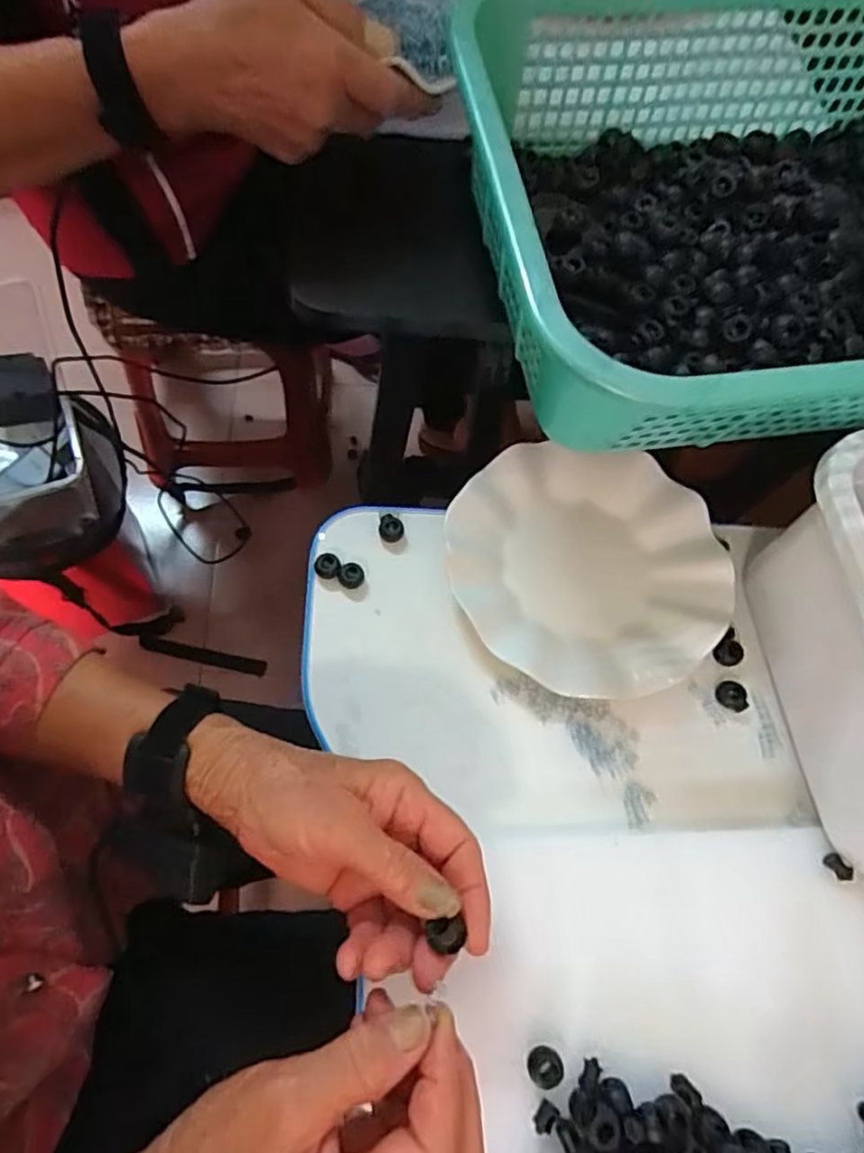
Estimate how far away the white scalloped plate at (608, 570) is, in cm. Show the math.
Endpoints: (447, 570), (735, 570)
Physical size: about 19.5 cm
Size in the image = 735 - 447 = 288 px
Focal length: about 640 px
Distance from the camera = focal length * physical size / size in the image = 640 * 19.5 / 288 = 43.3 cm
